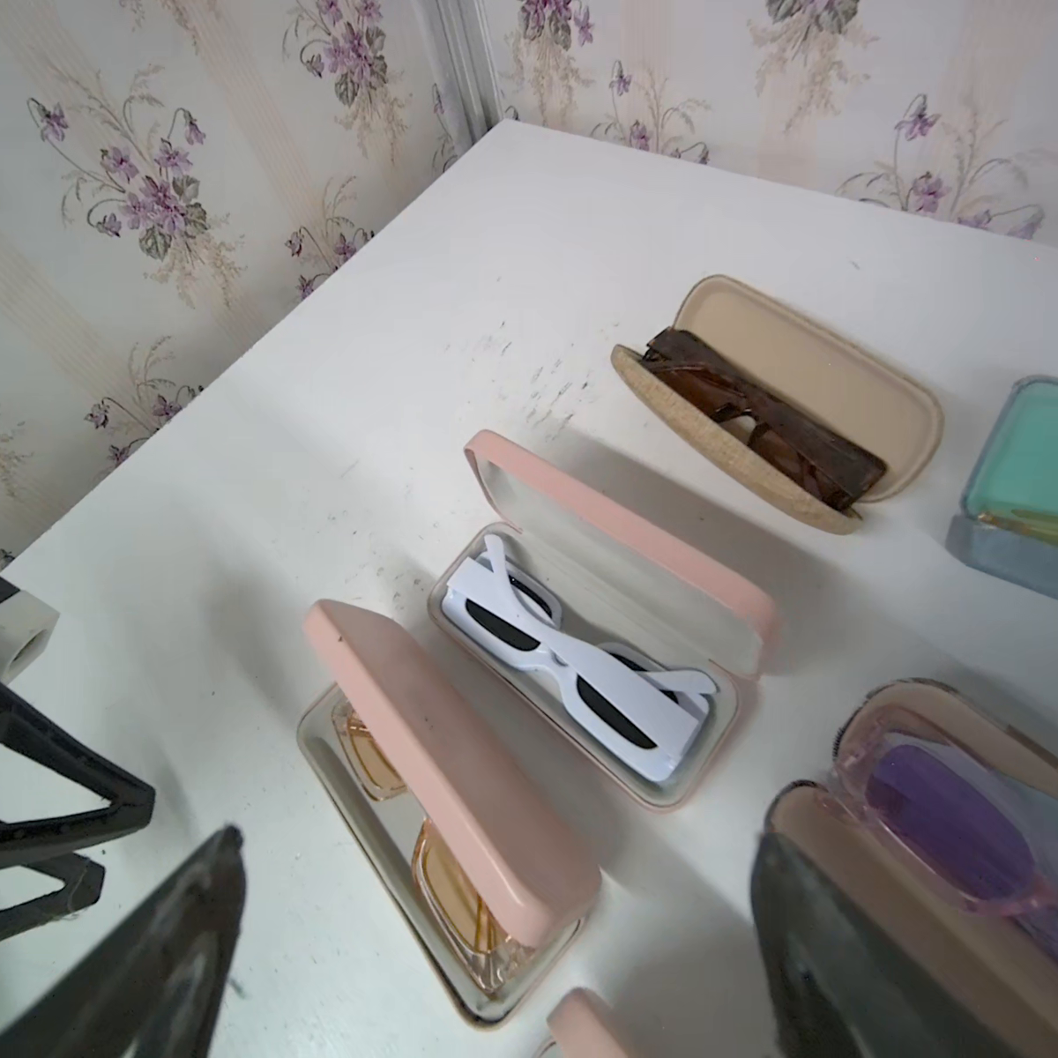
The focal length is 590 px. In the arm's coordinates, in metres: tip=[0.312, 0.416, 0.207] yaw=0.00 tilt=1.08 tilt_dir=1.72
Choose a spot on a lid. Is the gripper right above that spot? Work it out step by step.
Lid: pixel (528, 865)
Going straight down, the gripper lands at: (601, 923)
Gap right in the image ≈ -0.019 m
Gap up in the image ≈ 0.014 m
Image right, in the arm's axes = (cos(yaw), sin(yaw)) = (cos(0.00), sin(0.00)) = (1.000, 0.000)
Image up, in the arm's axes = (-sin(yaw), cos(yaw)) = (0.000, 1.000)
Move = gap right × image right + gap up × image up = -0.019 × (1.000, 0.000) + 0.014 × (0.000, 1.000) = (-0.019, 0.014) m
Target = tip + move = (0.312, 0.416) + (-0.019, 0.014) = (0.293, 0.430) m
Length of the move = √((-0.019)² + 0.014²) = 0.024 m
Lined up (within 0.02 m)? 0.024 ≥ 0.02, so no
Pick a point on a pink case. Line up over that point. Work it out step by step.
Pink case: pixel (669, 600)
Going straight down, the gripper lands at: (601, 923)
Gap right in the image ≈ 0.046 m
Gap up in the image ≈ 0.113 m
Image right, in the arm's axes = (cos(yaw), sin(yaw)) = (cos(0.00), sin(0.00)) = (1.000, 0.000)
Image up, in the arm's axes = (-sin(yaw), cos(yaw)) = (0.000, 1.000)
Move = gap right × image right + gap up × image up = 0.046 × (1.000, 0.000) + 0.113 × (0.000, 1.000) = (0.046, 0.113) m
Target = tip + move = (0.312, 0.416) + (0.046, 0.113) = (0.358, 0.529) m
Length of the move = √(0.046² + 0.113²) = 0.122 m
Lined up already (within 0.02 m)? 0.122 ≥ 0.02, so no
